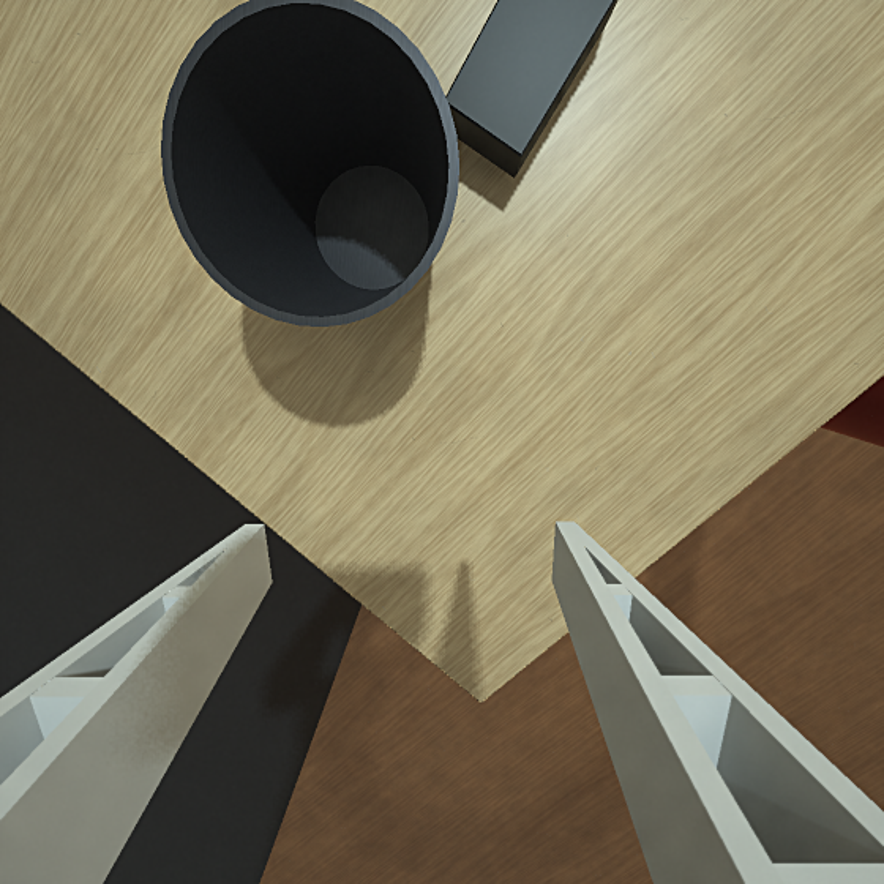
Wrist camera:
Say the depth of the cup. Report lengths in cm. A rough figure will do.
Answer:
20 cm
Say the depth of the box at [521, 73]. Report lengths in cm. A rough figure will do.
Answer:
18 cm
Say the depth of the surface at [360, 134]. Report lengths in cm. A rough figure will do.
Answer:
19 cm
